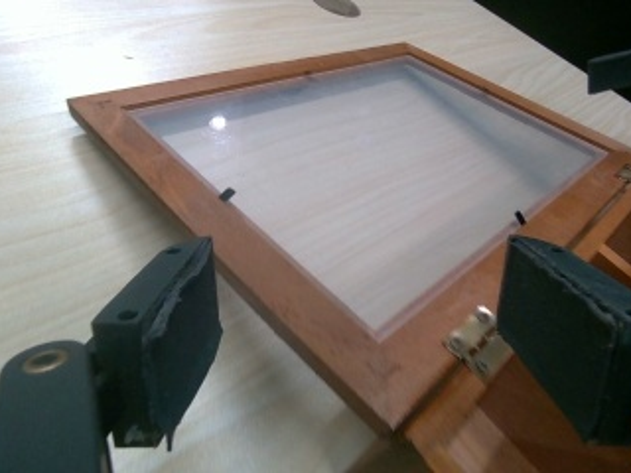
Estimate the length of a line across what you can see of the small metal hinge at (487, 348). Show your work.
Real size ~ 1.5 cm
Opposite edges: (464, 325), (502, 363)
Size in pixels = sqrt((502 - 464)**2 + (363 - 325)**2) = 54 px
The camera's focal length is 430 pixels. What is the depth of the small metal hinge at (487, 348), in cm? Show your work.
Depth = focal length * real size / size in pixels = 430 * 1.5 / 54 = 11.9 cm
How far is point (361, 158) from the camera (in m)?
0.244
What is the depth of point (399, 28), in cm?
40.9
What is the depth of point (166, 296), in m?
0.076
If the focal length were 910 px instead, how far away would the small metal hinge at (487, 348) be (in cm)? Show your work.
Depth = focal length * real size / size in pixels = 910 * 1.5 / 54 = 25.3 cm
